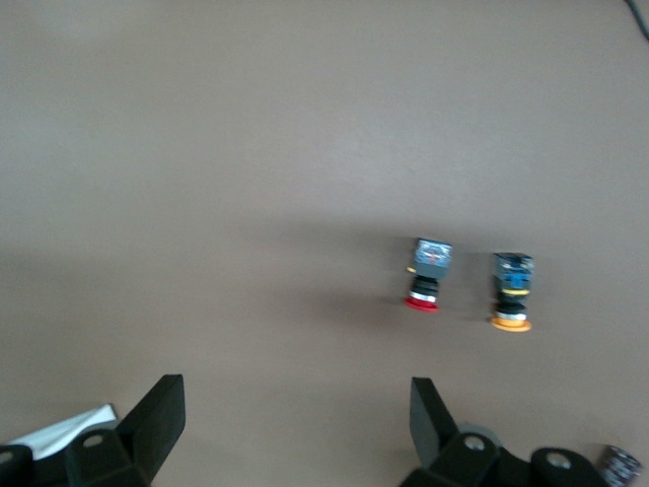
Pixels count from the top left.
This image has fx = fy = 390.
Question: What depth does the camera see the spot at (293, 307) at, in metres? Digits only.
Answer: 0.483

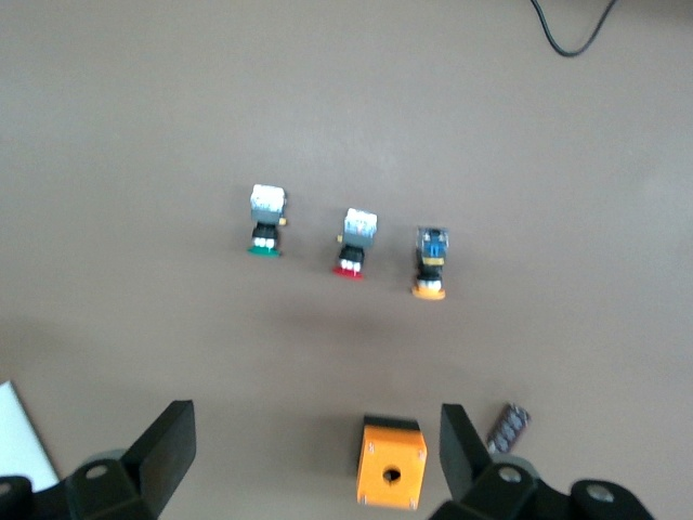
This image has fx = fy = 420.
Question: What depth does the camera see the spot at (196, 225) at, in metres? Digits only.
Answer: 0.499

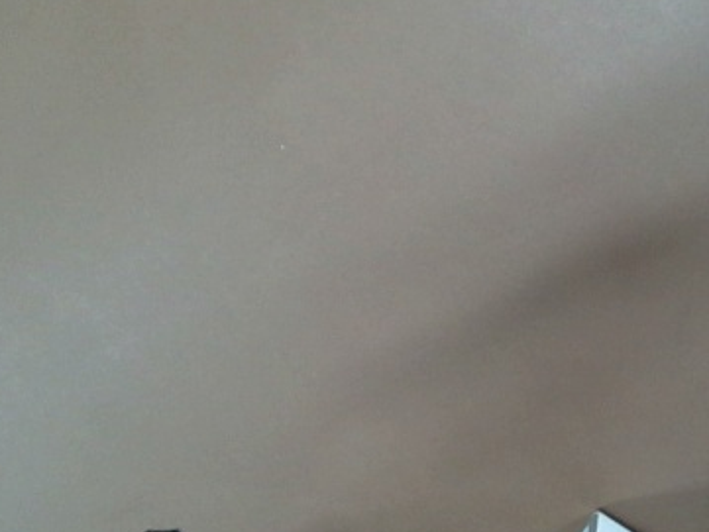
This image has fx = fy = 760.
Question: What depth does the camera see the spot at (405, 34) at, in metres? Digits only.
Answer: 0.465

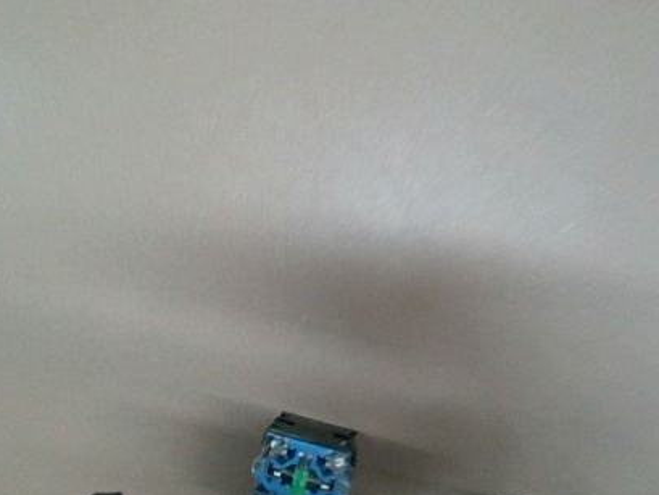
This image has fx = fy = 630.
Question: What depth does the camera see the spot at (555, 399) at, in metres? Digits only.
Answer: 0.240

